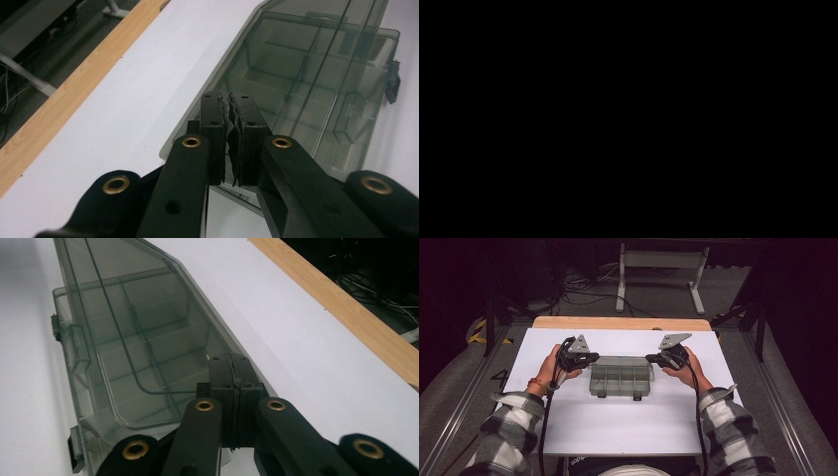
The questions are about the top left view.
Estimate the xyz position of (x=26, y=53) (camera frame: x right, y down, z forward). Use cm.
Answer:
(-137.7, -49.3, 159.2)

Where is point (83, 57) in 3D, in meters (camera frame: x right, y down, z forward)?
(-0.878, -0.431, 1.486)

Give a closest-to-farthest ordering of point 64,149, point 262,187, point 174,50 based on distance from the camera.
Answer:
point 262,187, point 64,149, point 174,50

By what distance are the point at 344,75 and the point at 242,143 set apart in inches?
6.34

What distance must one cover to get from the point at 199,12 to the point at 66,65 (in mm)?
1517

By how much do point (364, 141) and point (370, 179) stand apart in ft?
0.52

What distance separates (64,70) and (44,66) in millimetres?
226

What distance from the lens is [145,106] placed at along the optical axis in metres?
0.27

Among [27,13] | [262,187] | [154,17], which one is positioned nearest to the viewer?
[262,187]

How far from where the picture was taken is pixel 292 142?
0.257 feet

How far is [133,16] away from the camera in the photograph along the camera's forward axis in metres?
0.42

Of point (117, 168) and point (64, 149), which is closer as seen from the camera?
point (117, 168)

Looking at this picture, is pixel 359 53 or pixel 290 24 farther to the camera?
pixel 290 24

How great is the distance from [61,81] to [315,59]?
162.4cm

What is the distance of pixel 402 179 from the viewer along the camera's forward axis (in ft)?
0.57

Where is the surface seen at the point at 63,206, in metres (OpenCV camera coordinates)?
(-0.157, 0.094, 0.228)

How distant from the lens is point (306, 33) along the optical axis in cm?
21.7

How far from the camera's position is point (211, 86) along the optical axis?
0.21 metres

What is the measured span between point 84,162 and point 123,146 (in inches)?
1.96

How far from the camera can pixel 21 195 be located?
24.6 centimetres

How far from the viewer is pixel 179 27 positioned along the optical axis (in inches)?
13.16

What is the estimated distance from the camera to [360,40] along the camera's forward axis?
20.0cm

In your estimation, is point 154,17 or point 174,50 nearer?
point 174,50
